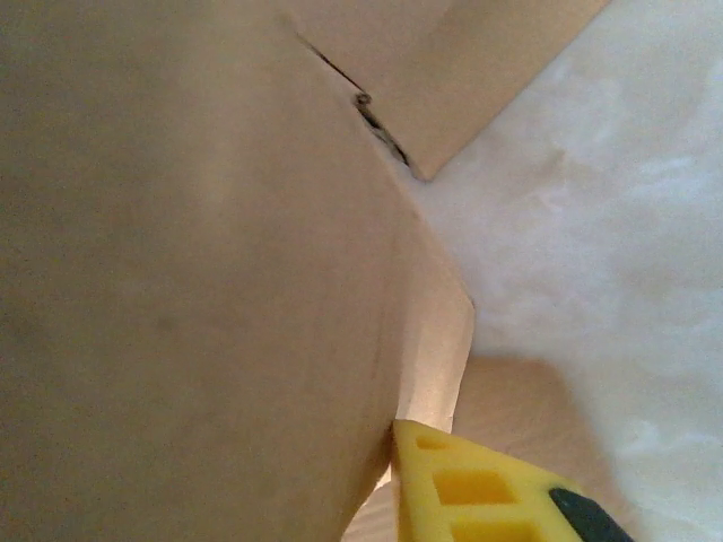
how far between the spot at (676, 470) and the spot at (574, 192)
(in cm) 8.5 cm
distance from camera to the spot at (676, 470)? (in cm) 12.1 cm
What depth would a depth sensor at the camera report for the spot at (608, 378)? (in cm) 13.1 cm
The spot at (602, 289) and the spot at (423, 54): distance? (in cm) 8.7 cm
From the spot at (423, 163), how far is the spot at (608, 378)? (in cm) 8.9 cm
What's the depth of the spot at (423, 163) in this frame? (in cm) 15.3 cm
